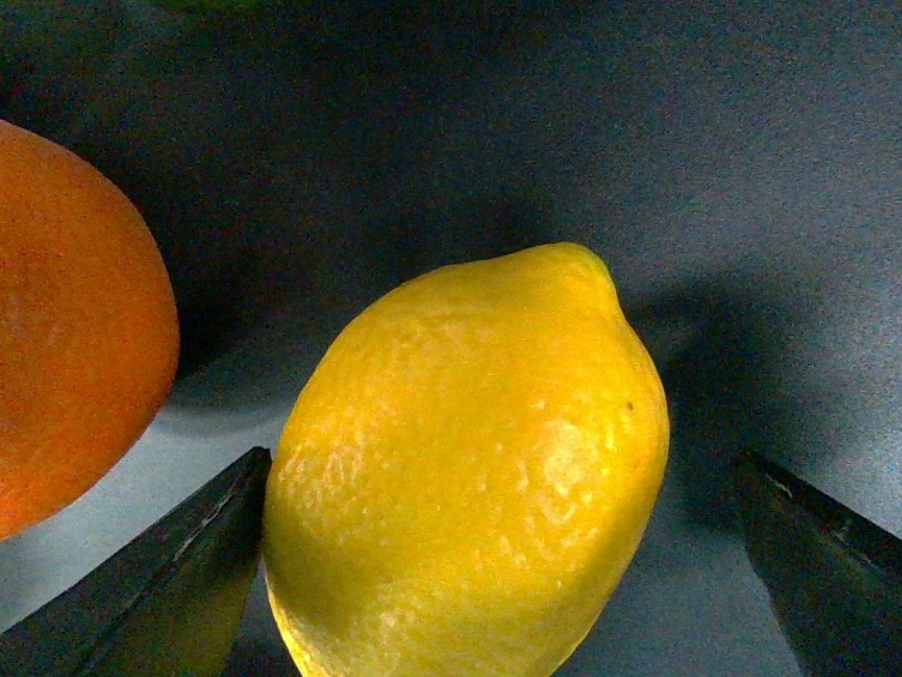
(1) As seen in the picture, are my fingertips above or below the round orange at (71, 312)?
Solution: below
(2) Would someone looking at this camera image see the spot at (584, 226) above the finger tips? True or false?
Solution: true
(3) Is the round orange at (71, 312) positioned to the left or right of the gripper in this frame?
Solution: left
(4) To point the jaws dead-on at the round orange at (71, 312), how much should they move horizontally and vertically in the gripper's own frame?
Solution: 7.7 cm left and 2.4 cm up
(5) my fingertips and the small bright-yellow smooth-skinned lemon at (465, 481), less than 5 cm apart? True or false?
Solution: true
